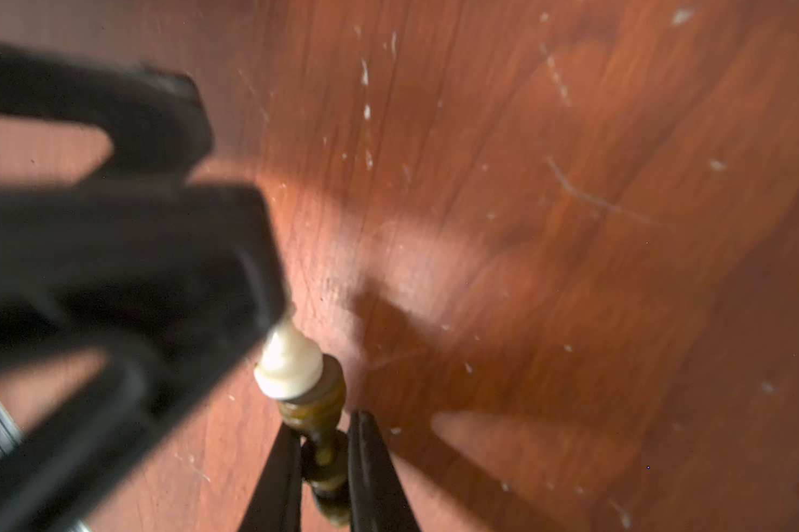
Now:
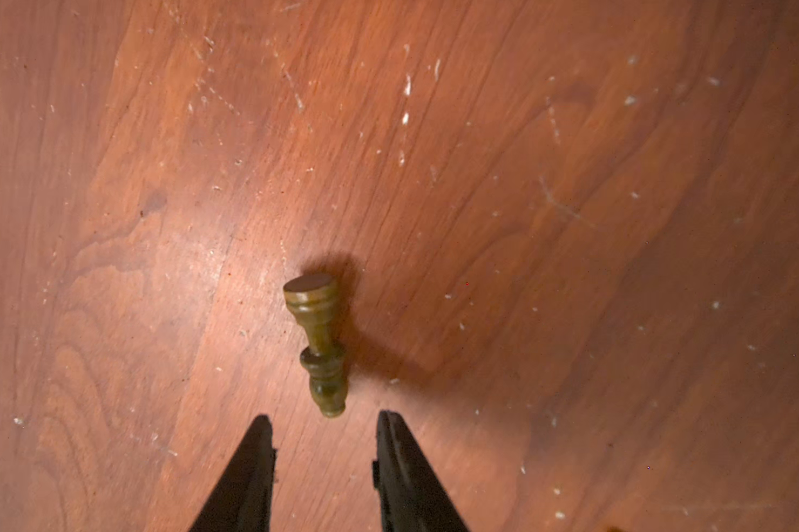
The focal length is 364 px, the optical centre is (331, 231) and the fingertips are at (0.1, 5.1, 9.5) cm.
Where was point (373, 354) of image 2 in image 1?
[367, 395]
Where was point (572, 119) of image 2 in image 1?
[585, 67]
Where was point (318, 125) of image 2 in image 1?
[283, 137]
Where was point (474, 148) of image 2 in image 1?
[452, 133]
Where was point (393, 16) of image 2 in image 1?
out of view
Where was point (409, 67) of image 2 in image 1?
[363, 51]
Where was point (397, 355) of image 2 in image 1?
[395, 398]
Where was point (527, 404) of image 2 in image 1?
[576, 489]
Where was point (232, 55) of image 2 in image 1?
[208, 83]
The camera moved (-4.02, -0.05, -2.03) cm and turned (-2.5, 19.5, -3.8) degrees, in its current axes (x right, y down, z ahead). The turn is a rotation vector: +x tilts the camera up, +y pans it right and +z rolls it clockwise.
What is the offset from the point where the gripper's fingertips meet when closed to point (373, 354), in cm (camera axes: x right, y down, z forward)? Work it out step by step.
In image 1: (367, 395)
Lens distortion: small
Without the rotation = (367, 395) rotated by (2.5, -19.5, 3.8) degrees = (231, 379)
Parallax in x = 231 - 373 = -142 px
Pixels from centre = 231 - 331 = -100 px
Depth = (focal length * move right - pixels from centre * move ahead) / parallax = (364 * (-4.02) - (-100) * (-2.03)) / (-142) = (-1463.28 - 203) / (-142) = -1666.28 / (-142) = 11.7 cm
Right of the camera ~ 1.3 cm
Down from the camera ~ 3.7 cm
Offset = (right, down, depth) - fingertips = (1.3, 3.7, 11.7) - (0.1, 5.1, 9.5) = (1.2, -1.4, 2.2) cm
Between the fingers? no
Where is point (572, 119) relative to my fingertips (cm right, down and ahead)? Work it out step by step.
In image 1: (585, 67)
Lens distortion: small
Without the rotation = (585, 67) rotated by (2.5, -19.5, 3.8) degrees = (443, 86)
Parallax in x = 443 - 572 = -129 px
Pixels from centre = 443 - 331 = 112 px
Depth = (focal length * move right - pixels from centre * move ahead) / parallax = (364 * (-4.02) - 112 * (-2.03)) / (-129) = (-1463.28 - (-227.36)) / (-129) = -1235.92 / (-129) = 9.6 cm
Right of the camera = (x - centre x) * depth / focal length = (572 - 331) * 9.6 / 364 = 6.4 cm
Down from the camera = (y - centre y) * depth / focal length = (119 - 231) * 9.6 / 364 = -3.0 cm
Offset = (right, down, depth) - fingertips = (6.4, -3.0, 9.6) - (0.1, 5.1, 9.5) = (6.3, -8.1, 0.1) cm
Between the fingers? no
